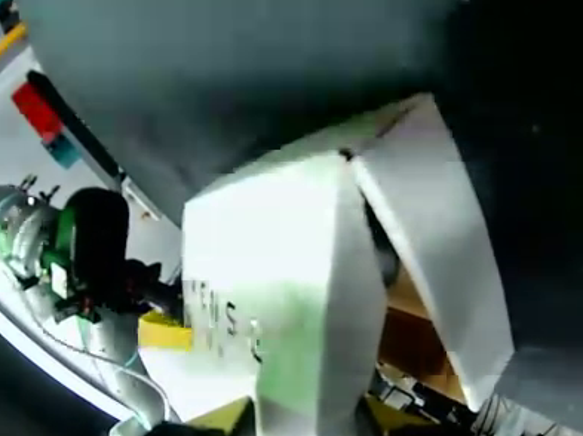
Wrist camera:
Pixel (536, 365) and pixel (324, 332): which is further from the camera?
[1] pixel (536, 365)
[2] pixel (324, 332)
1
Need the farther of pixel (73, 396) and pixel (193, 45) from the camera.
[1] pixel (73, 396)
[2] pixel (193, 45)
1
Compare pixel (444, 224) with pixel (251, 157): which one is closer to the camera?
[1] pixel (444, 224)
[2] pixel (251, 157)
1
In this picture, how far from the camera is pixel (485, 138)?
[1] 114 millimeters
[2] 51 millimeters
[3] 76 millimeters
[4] 171 millimeters
3
What's the length of the vector from pixel (193, 45) to pixel (324, 332)?
[1] 89 millimeters
[2] 146 millimeters
[3] 33 millimeters
[4] 55 millimeters
2
